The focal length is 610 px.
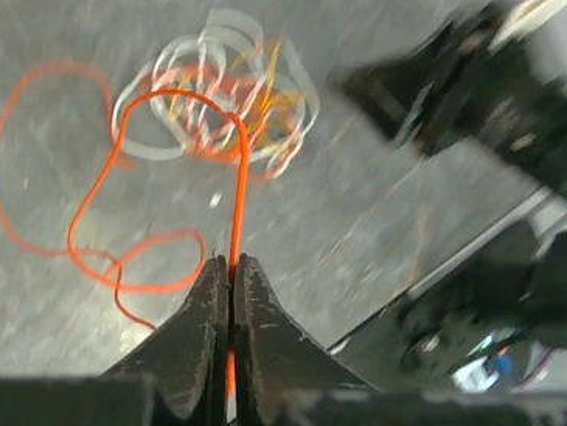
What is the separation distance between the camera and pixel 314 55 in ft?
1.679

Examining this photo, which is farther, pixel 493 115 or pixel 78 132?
pixel 78 132

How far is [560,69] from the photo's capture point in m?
0.700

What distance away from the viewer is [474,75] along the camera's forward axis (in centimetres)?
36.1

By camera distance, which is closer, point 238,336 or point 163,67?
point 238,336

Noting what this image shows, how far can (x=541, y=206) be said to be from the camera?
65.3 cm

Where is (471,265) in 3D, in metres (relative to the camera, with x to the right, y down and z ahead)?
(0.173, 0.048, 0.578)

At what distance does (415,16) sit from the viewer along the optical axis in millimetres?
578

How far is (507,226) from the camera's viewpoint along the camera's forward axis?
2.047 ft

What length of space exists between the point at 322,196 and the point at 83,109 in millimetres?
205

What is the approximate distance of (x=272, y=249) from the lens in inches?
18.84

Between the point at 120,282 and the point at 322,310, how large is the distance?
17.0 cm

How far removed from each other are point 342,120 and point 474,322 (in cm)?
22.1

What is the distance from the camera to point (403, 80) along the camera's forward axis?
39.9cm

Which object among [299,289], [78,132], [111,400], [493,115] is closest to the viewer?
[111,400]

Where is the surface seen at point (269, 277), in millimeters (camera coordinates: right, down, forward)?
(-11, 50, 475)

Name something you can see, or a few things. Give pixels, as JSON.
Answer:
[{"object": "orange cable", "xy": [240, 170]}]

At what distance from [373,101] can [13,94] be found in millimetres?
241
